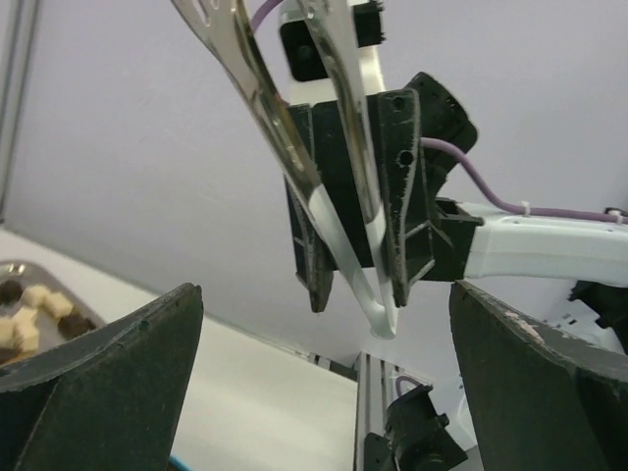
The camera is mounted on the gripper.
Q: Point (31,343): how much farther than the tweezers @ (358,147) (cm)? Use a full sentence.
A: The camera's distance to point (31,343) is greater than its distance to the tweezers @ (358,147) by 35.5 centimetres.
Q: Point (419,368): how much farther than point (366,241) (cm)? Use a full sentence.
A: The camera's distance to point (419,368) is greater than its distance to point (366,241) by 55.3 centimetres.
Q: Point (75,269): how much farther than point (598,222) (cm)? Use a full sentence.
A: The camera's distance to point (75,269) is greater than its distance to point (598,222) by 30.4 centimetres.
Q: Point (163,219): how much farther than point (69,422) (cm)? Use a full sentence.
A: The camera's distance to point (163,219) is greater than its distance to point (69,422) by 69.1 centimetres.
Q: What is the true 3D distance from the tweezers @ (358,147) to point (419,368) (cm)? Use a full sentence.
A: Going straight from the tweezers @ (358,147) to point (419,368) covers 73.3 centimetres.
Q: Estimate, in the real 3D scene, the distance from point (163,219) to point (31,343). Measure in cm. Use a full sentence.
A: The direct distance between point (163,219) and point (31,343) works out to 30.9 centimetres.
